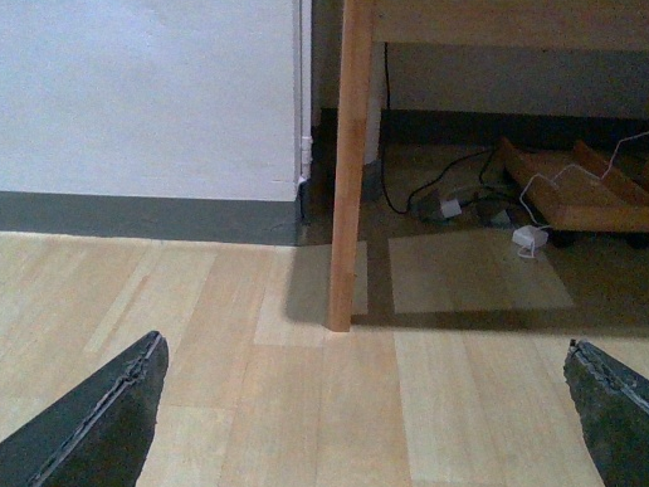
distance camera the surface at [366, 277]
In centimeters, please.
About 103.4 cm.
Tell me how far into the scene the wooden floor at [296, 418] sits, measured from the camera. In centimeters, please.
About 73.3 cm.
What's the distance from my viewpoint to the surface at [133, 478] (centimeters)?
About 8.6 cm.
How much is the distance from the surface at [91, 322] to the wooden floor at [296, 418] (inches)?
About 16.7 in.
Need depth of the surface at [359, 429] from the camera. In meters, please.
About 0.716 m.
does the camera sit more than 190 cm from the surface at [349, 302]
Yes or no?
No.
